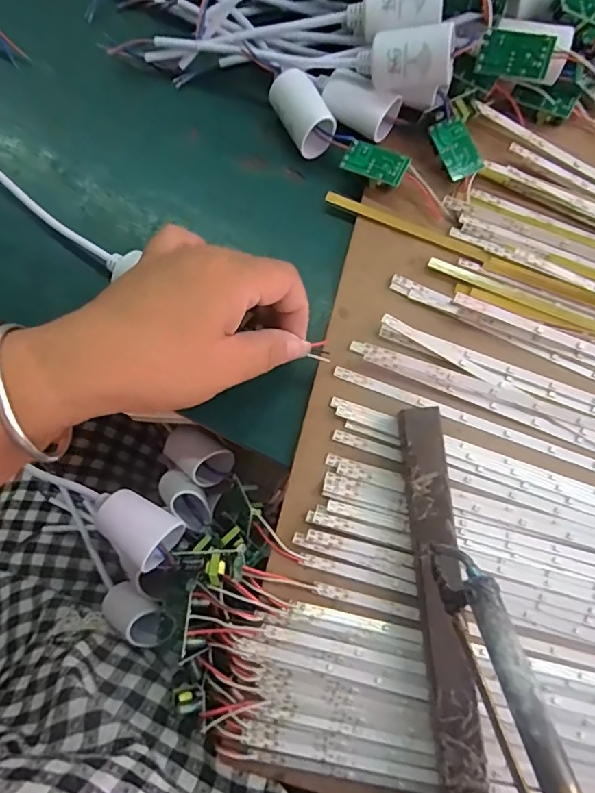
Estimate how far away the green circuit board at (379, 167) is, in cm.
30.3
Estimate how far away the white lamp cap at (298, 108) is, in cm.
31.1
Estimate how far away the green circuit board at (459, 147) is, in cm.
30.2
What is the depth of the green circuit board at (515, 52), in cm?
27.4
